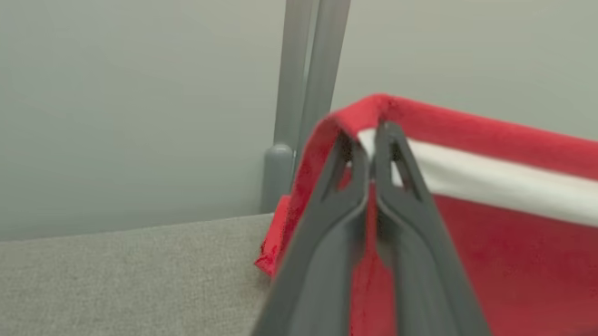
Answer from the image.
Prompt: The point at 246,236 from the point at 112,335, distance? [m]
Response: Approximately 0.10 metres

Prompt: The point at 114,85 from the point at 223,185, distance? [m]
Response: Approximately 0.21 metres

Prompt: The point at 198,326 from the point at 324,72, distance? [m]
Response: Approximately 0.39 metres

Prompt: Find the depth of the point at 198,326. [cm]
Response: Approximately 27 centimetres

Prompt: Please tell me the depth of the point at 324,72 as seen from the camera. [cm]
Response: Approximately 58 centimetres

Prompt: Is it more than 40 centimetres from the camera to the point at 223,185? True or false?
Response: True

